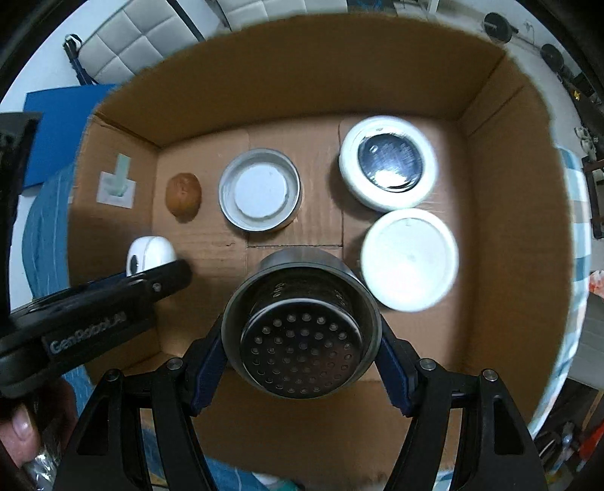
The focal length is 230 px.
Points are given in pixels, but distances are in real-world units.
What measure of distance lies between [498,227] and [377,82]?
136mm

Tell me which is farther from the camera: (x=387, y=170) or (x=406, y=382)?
(x=387, y=170)

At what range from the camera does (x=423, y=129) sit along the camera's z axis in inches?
6.20

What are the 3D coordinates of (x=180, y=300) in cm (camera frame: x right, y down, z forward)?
(-11.7, 4.3, 20.4)

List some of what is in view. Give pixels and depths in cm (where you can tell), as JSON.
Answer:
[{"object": "metal strainer cup", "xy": [302, 335], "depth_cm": 7.6}, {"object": "white lid", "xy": [409, 259], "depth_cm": 13.1}, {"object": "white padded seat", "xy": [132, 41]}]

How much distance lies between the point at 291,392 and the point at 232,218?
0.124m

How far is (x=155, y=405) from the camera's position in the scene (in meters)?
0.050

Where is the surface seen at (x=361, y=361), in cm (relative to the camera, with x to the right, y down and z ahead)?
(2.3, 4.0, 8.1)

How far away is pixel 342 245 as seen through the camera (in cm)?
17.6

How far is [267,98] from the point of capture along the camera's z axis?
151mm

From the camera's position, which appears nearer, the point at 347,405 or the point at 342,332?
the point at 342,332

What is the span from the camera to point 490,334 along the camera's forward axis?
0.126 metres

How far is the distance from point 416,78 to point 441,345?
211 millimetres

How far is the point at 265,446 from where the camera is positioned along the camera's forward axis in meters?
0.105

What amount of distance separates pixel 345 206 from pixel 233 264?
10.4 cm

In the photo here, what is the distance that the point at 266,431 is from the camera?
0.393ft

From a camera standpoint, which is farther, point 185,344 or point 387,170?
point 185,344

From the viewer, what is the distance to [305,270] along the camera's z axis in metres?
0.085
